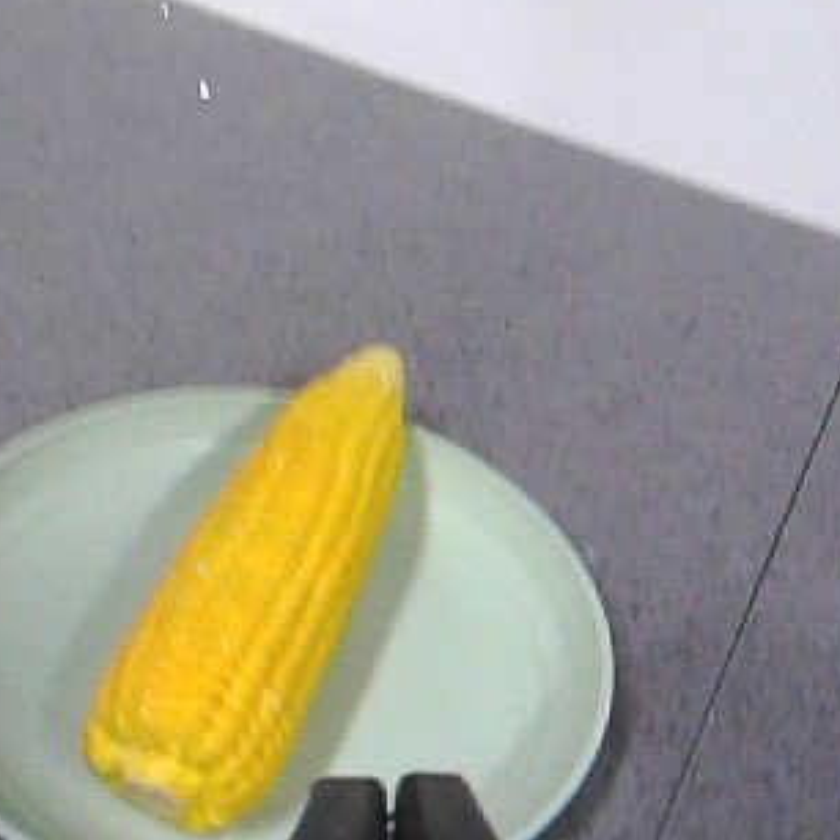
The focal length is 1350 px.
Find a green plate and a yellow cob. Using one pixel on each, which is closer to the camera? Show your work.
Green plate: at (479, 662), depth ≈ 39.7 cm
Yellow cob: at (210, 687), depth ≈ 32.4 cm
Comparison: 32.4 < 39.7
Closer: yellow cob
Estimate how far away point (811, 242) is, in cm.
63.9
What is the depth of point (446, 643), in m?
0.40
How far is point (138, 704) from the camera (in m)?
0.32
